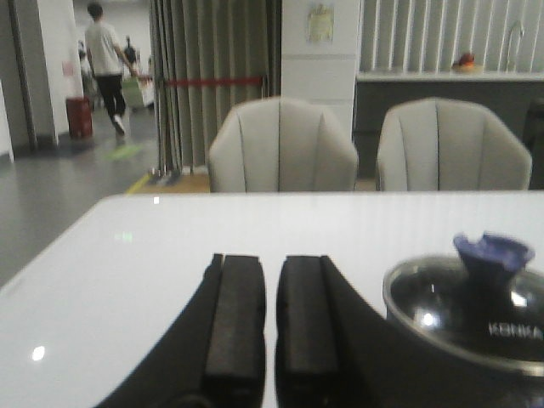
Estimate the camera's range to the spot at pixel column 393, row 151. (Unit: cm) 131.8
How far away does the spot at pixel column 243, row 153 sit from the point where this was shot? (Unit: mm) 1373
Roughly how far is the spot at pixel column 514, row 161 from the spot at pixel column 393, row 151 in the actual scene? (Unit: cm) 36.3
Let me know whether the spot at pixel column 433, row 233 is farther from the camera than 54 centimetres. yes
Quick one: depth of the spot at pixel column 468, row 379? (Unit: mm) 72
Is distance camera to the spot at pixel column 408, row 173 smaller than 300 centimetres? yes
